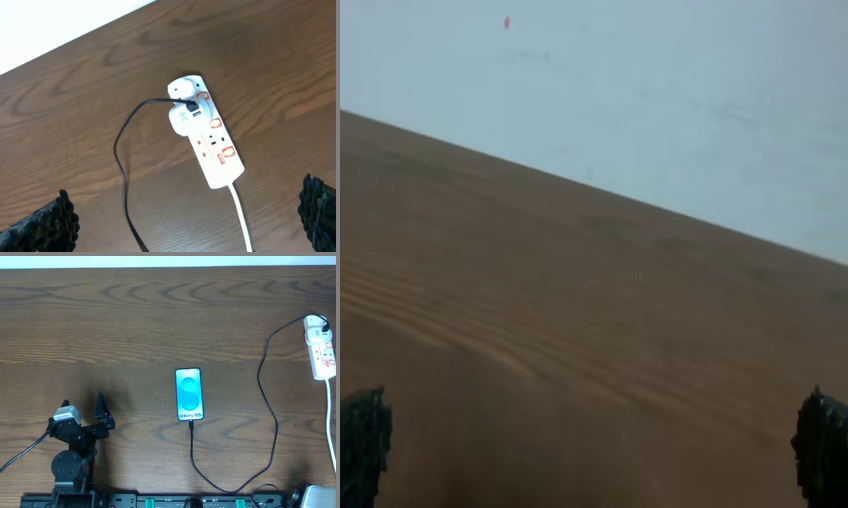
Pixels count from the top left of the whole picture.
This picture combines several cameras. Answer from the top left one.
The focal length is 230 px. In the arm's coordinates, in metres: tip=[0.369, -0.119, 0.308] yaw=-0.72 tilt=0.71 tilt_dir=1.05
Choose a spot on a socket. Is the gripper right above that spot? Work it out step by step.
Socket: at (207, 136)
Spot straight below the gripper: (211, 191)
Error right in the image ≈ -0.003 m
Error up in the image ≈ 0.092 m
Image right, in the arm's axes = (cos(yaw), sin(yaw)) = (cos(-0.72), sin(-0.72)) = (0.752, -0.659)
Image up, in the arm's axes = (-sin(yaw), cos(yaw)) = (0.659, 0.752)
Move = error right · image right + error up · image up = -0.003 · (0.752, -0.659) + 0.092 · (0.659, 0.752) = (0.058, 0.071) m
Goal = tip + move = (0.369, -0.119) + (0.058, 0.071) = (0.427, -0.048) m
Distance to move = √(0.058² + 0.071²) = 0.092 m
Lined up (within 0.02 m)? 0.092 ≥ 0.02, so no
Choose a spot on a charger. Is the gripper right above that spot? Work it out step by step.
Charger: at (120, 164)
Spot straight below the gripper: (211, 191)
Error right in the image ≈ -0.173 m
Error up in the image ≈ 0.048 m
Image right, in the arm's axes = (cos(yaw), sin(yaw)) = (cos(-0.72), sin(-0.72)) = (0.752, -0.659)
Image up, in the arm's axes = (-sin(yaw), cos(yaw)) = (0.659, 0.752)
Move = error right · image right + error up · image up = -0.173 · (0.752, -0.659) + 0.048 · (0.659, 0.752) = (-0.098, 0.150) m
Goal = tip + move = (0.369, -0.119) + (-0.098, 0.150) = (0.271, 0.031) m
Distance to move = √((-0.098)² + 0.150²) = 0.179 m
Lined up (within 0.02 m)? 0.179 ≥ 0.02, so no
